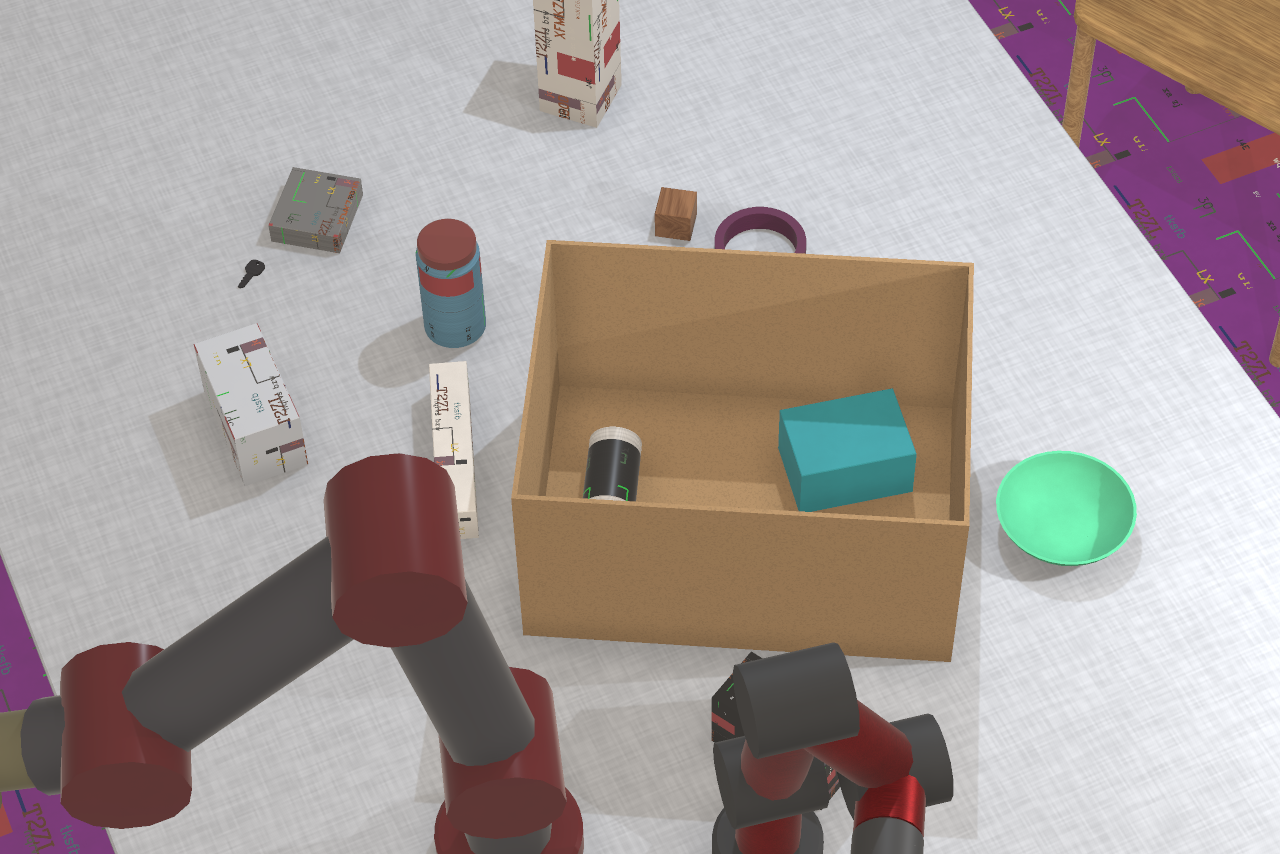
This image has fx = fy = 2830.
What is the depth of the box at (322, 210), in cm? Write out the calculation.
Actual size ≈ 8.2 cm
Edges: (278, 203), (354, 216)
Apparent size = √((354 - 278)² + (216 - 203)²) = 77 px
Distance from the camera = focal length × actual size / apparent size = 2830 × 8.2 / 77 = 301.4 cm
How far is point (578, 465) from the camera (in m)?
2.77
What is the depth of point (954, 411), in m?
2.75
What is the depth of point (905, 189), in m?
2.98
